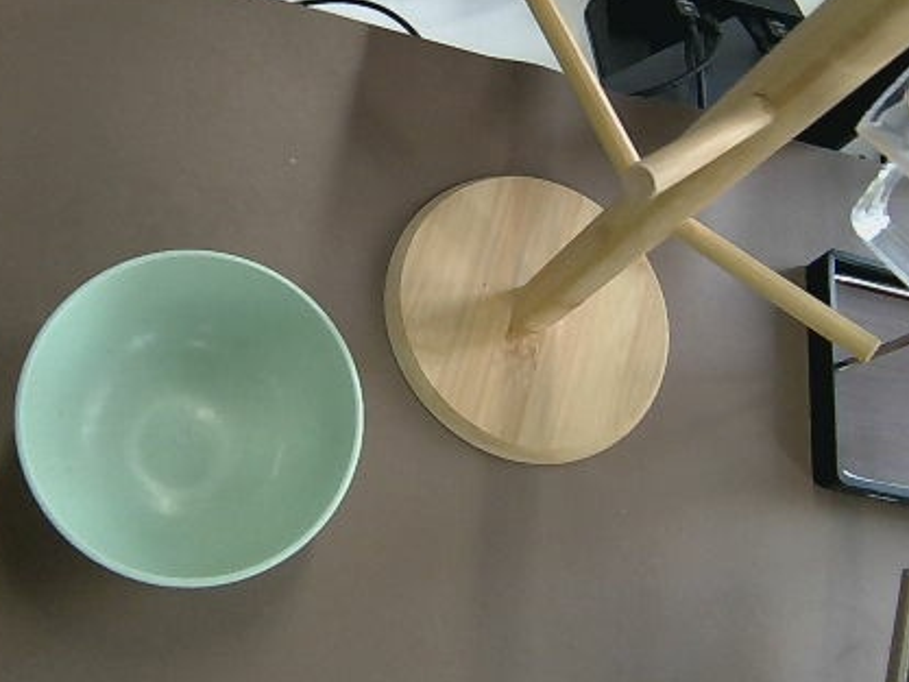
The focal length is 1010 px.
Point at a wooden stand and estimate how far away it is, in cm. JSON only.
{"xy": [508, 282], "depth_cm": 50.3}
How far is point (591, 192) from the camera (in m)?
0.549
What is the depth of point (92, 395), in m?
0.419
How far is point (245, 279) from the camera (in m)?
0.424
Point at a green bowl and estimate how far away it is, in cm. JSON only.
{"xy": [190, 391], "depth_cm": 43.9}
